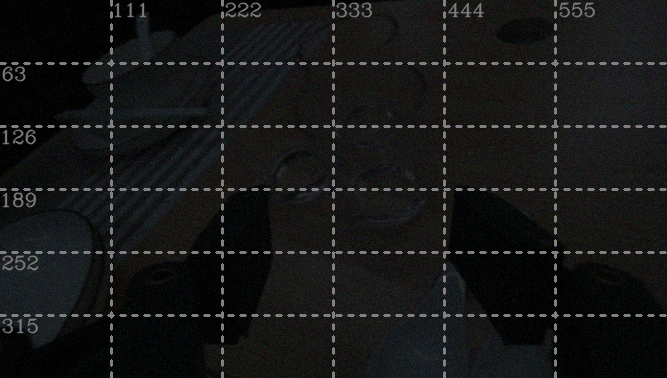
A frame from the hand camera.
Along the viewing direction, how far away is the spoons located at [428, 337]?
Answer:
166 millimetres.
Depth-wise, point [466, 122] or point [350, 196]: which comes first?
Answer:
Point [350, 196].
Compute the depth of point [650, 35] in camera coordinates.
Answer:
277 millimetres.
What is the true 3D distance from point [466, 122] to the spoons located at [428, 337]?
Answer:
174 millimetres.
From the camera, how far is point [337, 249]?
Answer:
228 millimetres.
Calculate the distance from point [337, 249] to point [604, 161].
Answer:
179 millimetres.
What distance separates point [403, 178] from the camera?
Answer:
195 millimetres.
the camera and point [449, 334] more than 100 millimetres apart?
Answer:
Yes.
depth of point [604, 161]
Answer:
214 millimetres.
